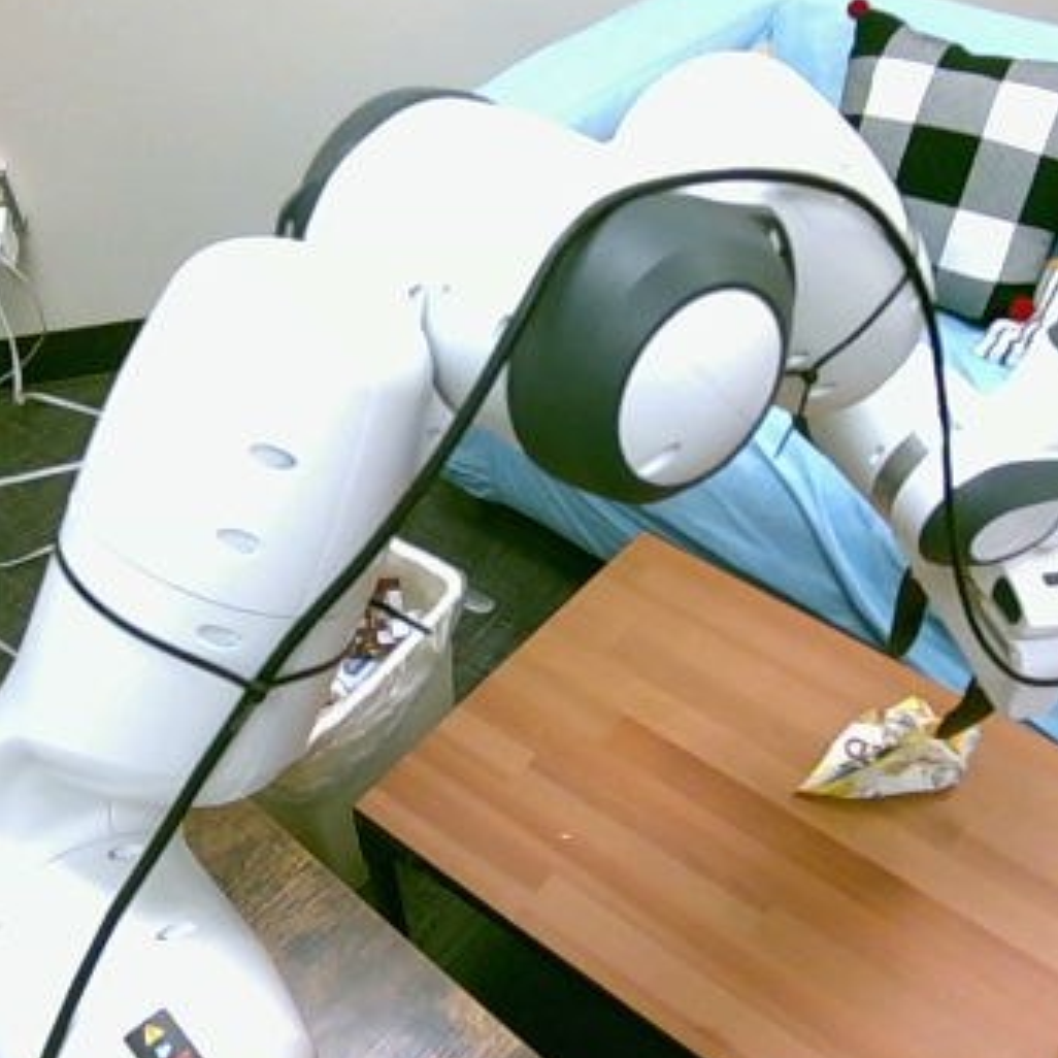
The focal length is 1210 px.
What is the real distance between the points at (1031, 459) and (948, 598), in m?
0.21
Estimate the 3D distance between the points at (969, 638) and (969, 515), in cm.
20.0
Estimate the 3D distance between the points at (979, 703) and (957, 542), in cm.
22.4
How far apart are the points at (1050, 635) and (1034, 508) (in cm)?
12.1
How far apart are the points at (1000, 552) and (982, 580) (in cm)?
9.0
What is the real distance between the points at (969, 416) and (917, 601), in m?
0.27
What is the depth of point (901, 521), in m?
0.75
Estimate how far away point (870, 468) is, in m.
0.76
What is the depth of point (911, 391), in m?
0.75
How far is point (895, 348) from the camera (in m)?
0.54
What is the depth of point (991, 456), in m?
0.71
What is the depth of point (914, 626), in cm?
98.8
